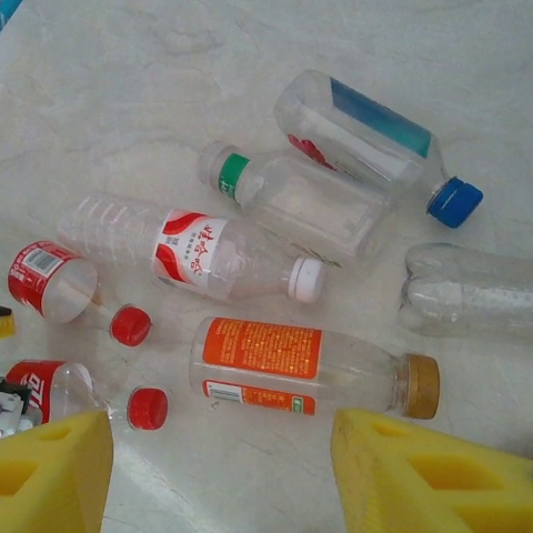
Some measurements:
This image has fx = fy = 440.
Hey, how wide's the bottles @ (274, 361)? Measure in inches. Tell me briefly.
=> A gripper closing on the bottles @ (274, 361) needs an opening of about 2.1 in.
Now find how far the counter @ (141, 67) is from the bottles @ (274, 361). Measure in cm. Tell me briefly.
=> The direct distance between the bottles @ (274, 361) and the counter @ (141, 67) works out to 36.1 cm.
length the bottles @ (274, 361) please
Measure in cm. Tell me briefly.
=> Taking its longest dimension, the bottles @ (274, 361) measures about 15.7 cm.
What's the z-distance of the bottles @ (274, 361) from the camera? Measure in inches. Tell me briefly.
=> The bottles @ (274, 361) lies at roughly 11.0 in from the camera.
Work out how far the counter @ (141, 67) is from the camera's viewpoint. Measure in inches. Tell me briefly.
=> The camera sees the counter @ (141, 67) at a depth of 18.7 in.
